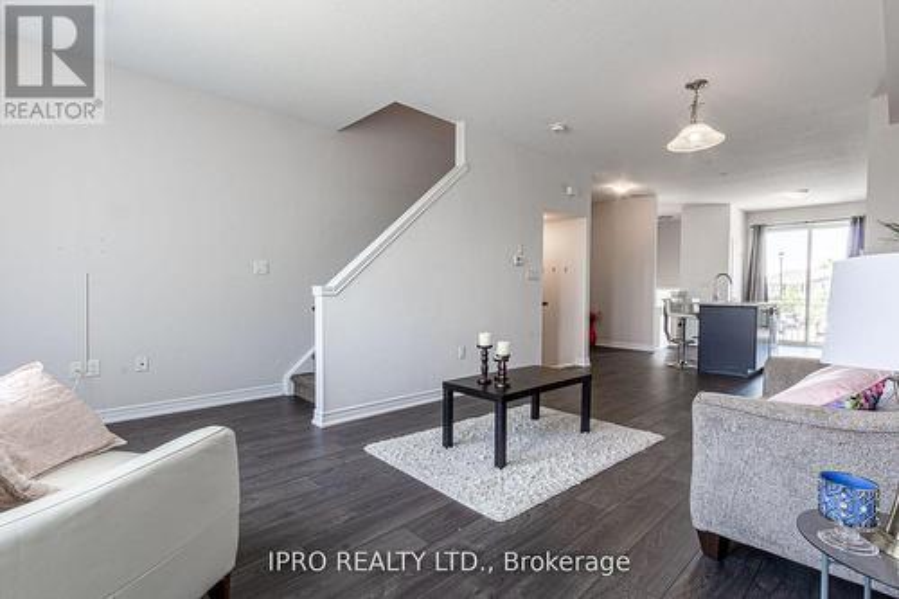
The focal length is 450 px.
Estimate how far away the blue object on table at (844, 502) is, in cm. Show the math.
Edge pixels: (816, 499), (880, 499)
Actual size ≈ 16.2 cm
Apparent size = 880 − 816 = 64 px
Depth = focal length × actual size / apparent size = 450 × 16.2 / 64 = 113.9 cm
